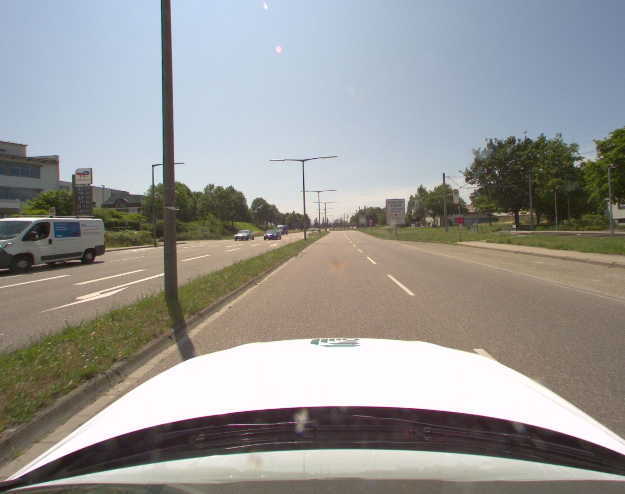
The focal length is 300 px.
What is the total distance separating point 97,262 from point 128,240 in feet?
57.3

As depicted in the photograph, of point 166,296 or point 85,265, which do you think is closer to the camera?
point 166,296

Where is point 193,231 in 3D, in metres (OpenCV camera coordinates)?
(-19.14, -2.61, 49.78)

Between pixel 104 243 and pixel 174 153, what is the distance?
13.2 meters

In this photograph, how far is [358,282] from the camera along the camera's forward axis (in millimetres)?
8315

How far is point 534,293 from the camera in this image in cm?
636

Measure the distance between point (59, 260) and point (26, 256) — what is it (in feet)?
4.52

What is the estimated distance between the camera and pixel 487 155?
41.3 metres

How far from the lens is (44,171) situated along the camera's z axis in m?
53.1

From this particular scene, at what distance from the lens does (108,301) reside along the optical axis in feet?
22.3

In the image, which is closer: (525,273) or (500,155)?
(525,273)

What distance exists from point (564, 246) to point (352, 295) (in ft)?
41.7

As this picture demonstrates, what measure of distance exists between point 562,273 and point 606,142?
30.8m

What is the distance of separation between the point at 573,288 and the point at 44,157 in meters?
72.7

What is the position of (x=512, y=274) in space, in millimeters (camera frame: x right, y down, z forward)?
(6337, 840, 9121)

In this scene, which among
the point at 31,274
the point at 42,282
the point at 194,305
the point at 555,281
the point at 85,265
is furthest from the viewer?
the point at 85,265

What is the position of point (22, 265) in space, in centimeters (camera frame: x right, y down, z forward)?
(-1098, 63, 1219)

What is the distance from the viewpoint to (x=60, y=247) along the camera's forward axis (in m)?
13.6

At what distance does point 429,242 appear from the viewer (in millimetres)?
25800

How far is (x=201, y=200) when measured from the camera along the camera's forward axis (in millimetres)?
66660

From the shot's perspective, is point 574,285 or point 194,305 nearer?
point 194,305

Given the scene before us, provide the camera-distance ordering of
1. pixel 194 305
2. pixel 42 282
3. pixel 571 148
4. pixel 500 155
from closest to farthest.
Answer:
pixel 194 305 < pixel 42 282 < pixel 571 148 < pixel 500 155

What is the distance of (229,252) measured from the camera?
20096 millimetres
